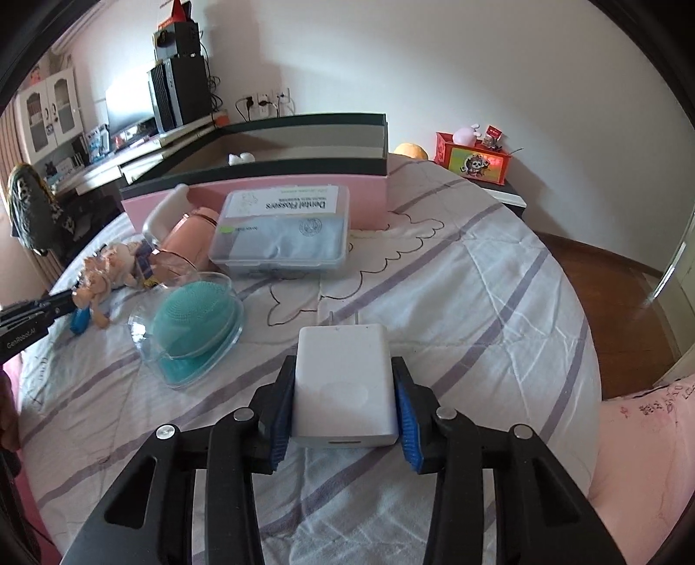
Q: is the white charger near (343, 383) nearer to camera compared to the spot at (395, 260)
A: yes
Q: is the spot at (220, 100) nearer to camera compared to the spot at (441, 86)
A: no
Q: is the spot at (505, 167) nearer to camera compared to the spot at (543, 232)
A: yes
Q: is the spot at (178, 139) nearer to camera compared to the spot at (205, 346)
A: no
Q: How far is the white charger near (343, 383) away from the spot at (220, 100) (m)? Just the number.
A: 1.586
